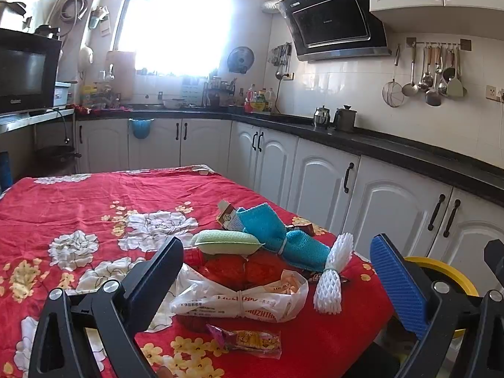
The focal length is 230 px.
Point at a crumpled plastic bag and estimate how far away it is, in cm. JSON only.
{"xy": [237, 301], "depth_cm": 23.4}
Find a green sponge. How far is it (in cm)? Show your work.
Pixel: (226, 240)
Endpoints: (226, 254), (227, 230)
Size in the image = √((227 − 226)² + (254 − 230)²) = 24 px
True size ≈ 3.1 cm
Distance = focal length × true size ÷ size in the image = 230 × 3.1 ÷ 24 = 29.7 cm
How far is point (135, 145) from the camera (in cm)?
141.6
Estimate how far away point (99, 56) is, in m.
1.373
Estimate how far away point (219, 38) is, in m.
1.994
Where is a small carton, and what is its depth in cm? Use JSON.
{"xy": [228, 216], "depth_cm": 35.8}
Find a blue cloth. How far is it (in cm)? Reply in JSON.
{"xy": [278, 234], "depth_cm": 33.5}
